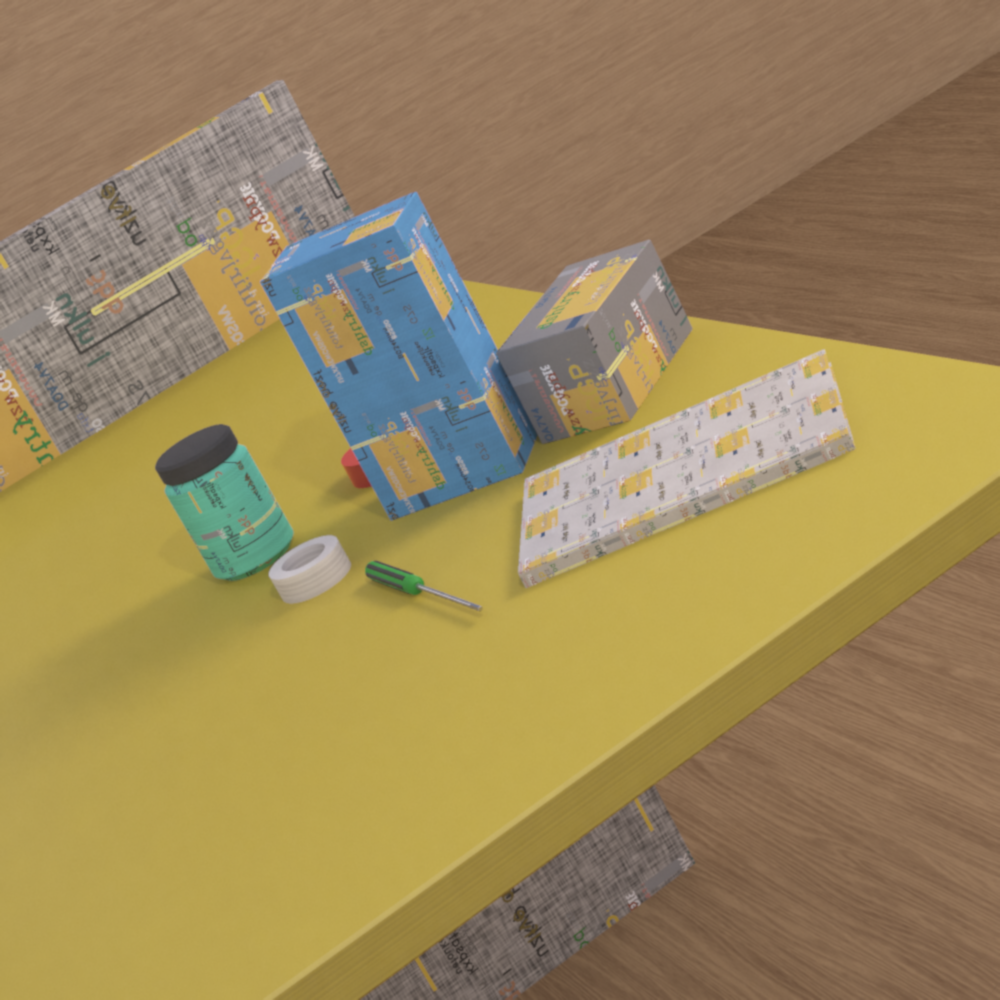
[request] From this vantage point, how far off is the box near (595, 343)?
[A] 0.45 meters [B] 0.80 meters [C] 1.42 meters
[reply] C
[request] From this vantage point, how far off is point (593, 501)?
[A] 1.31 meters [B] 0.89 meters
[reply] A
[request] From this vantage point, how far off is the screwdriver near (408, 582)?
[A] 1.34 meters [B] 2.71 meters [C] 0.66 meters [D] 0.33 meters
[reply] A
[request] From this vantage point, how far off is point (333, 169)?
[A] 2.94 meters [B] 2.10 meters [C] 4.13 meters
[reply] C
